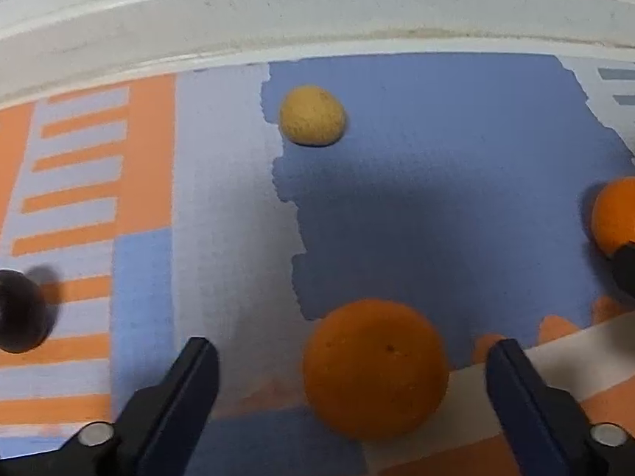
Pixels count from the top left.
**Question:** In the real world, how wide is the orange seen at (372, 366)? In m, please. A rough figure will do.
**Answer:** 0.04 m

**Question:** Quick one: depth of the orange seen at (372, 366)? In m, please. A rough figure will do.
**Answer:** 0.11 m

